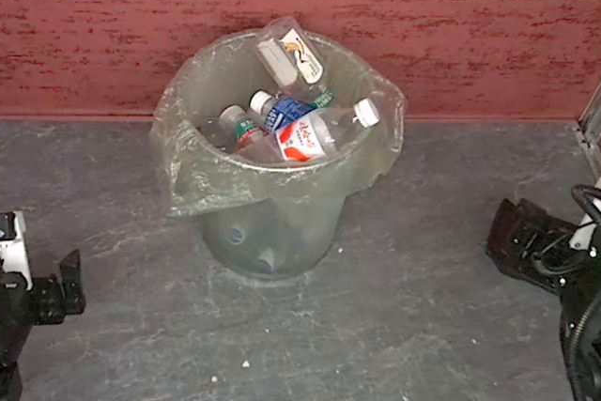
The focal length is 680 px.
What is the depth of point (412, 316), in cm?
99.5
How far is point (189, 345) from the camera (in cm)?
96.5
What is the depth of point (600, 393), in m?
0.593
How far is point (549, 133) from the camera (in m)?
1.226
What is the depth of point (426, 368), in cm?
94.4
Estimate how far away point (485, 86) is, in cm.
120.6
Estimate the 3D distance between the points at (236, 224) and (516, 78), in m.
0.601
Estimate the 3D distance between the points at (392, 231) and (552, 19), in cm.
42.9
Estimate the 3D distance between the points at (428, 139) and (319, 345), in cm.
46.6
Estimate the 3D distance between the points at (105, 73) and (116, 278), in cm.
37.4
